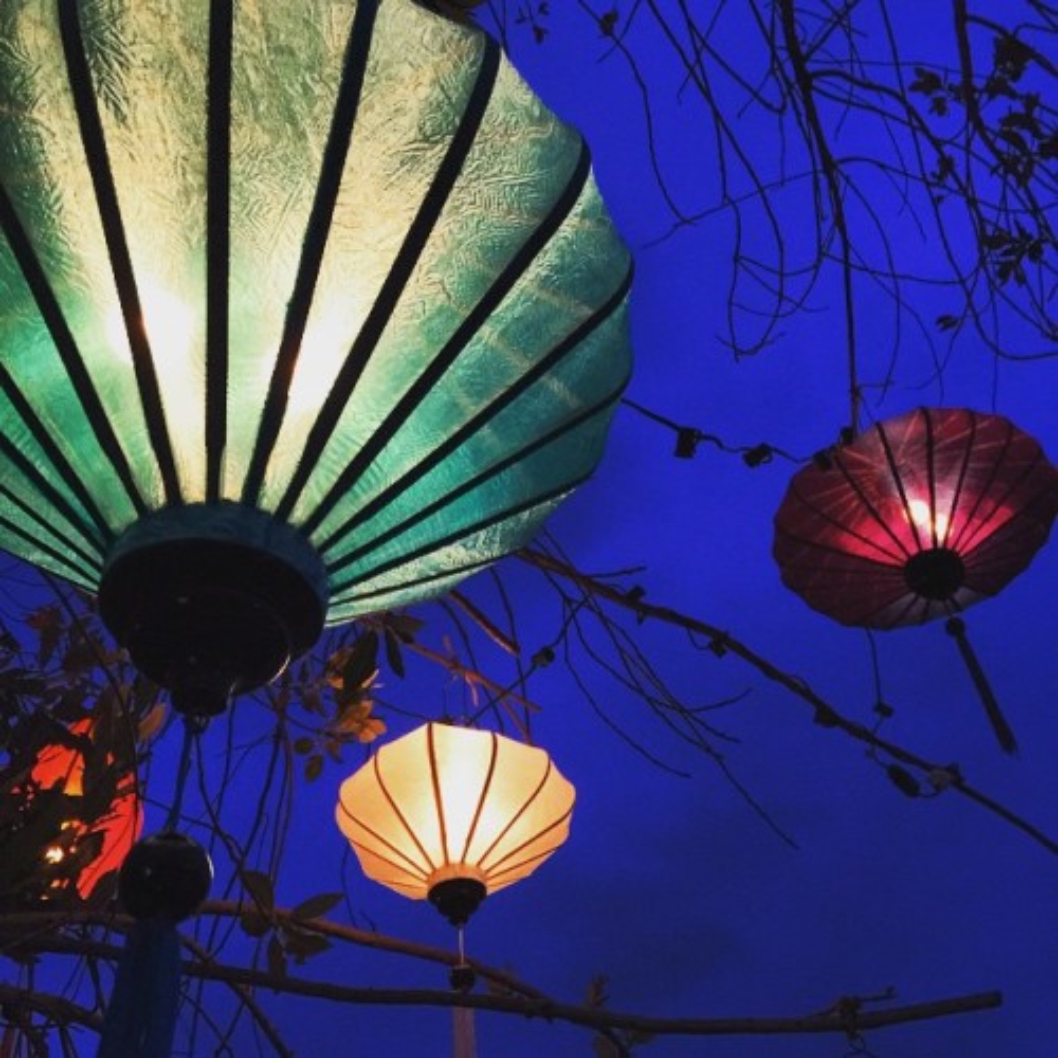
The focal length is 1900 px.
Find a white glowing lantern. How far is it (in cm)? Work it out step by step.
Location: (453, 815)
Edges: (339, 826), (572, 805)
Apparent size = √((572 − 339)² + (826 − 805)²) = 234 px
Real size ≈ 39.6 cm
Distance from the camera = focal length × real size ÷ apparent size = 1900 × 39.6 ÷ 234 = 321.5 cm
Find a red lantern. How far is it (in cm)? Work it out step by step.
Location: (106, 826)
Edges: (70, 728), (117, 868)
Apparent size = √((117 − 70)² + (868 − 728)²) = 148 px
Real size ≈ 19.8 cm
Distance from the camera = focal length × real size ÷ apparent size = 1900 × 19.8 ÷ 148 = 254.2 cm
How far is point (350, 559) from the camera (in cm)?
178.1
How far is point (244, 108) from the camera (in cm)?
160.4
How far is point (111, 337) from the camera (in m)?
1.656
